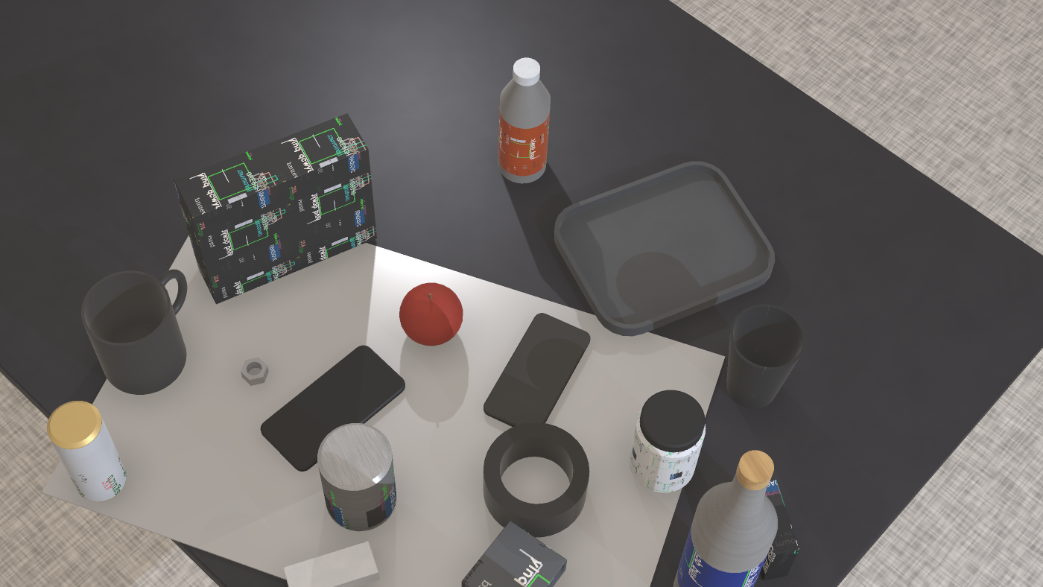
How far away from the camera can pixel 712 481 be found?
5.341 feet

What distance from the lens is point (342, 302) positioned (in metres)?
1.730

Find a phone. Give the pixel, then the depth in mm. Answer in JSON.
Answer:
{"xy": [537, 372], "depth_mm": 1680}

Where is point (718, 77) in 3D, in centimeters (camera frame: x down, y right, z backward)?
(-27.3, 24.8, -192.2)

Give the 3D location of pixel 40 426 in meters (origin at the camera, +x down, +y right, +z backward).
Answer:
(0.215, -0.778, -2.465)

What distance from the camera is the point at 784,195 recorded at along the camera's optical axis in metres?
1.828

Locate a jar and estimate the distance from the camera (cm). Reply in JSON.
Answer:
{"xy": [667, 441], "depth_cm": 152.6}

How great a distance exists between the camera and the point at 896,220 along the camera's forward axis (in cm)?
181.3

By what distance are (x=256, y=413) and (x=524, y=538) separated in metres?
0.329

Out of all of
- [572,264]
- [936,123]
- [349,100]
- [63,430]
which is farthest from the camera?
[936,123]

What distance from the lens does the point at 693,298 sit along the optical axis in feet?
5.714

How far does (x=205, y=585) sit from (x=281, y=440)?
31.29 inches

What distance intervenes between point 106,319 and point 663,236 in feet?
2.093

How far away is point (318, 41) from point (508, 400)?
57.0 cm

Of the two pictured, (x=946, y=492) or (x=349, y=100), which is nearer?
(x=349, y=100)

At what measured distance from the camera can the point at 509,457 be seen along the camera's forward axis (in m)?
1.611

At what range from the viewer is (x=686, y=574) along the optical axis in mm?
1482

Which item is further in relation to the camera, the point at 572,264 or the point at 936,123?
the point at 936,123

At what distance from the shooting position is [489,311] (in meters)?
1.729
